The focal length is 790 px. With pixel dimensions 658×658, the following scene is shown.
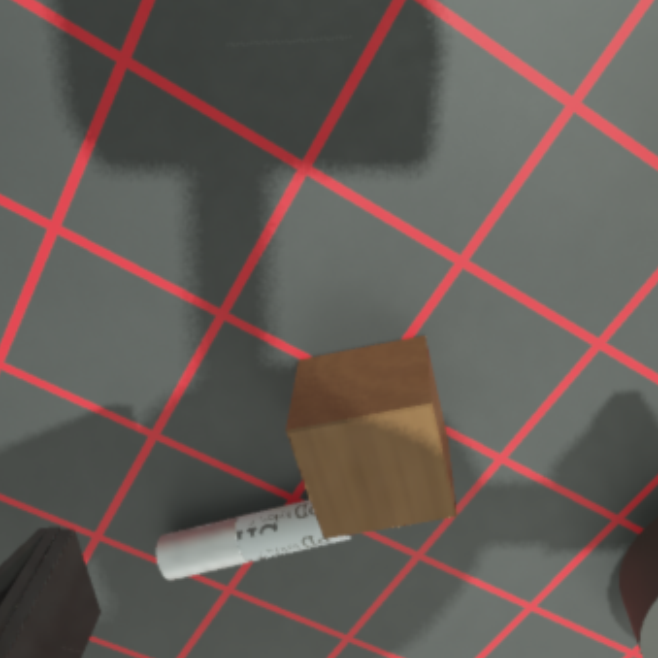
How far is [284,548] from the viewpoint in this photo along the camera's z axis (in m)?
0.17

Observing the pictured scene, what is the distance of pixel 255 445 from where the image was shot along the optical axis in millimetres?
174

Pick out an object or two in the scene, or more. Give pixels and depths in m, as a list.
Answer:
- block (371, 439): 0.139 m
- battery (239, 540): 0.175 m

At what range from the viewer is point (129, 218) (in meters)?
0.15

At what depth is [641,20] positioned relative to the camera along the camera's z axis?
13.0 cm

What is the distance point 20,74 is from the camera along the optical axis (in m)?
0.14

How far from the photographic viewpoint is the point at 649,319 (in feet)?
0.51

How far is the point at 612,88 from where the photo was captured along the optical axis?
0.14 metres

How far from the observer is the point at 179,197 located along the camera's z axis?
0.490 feet
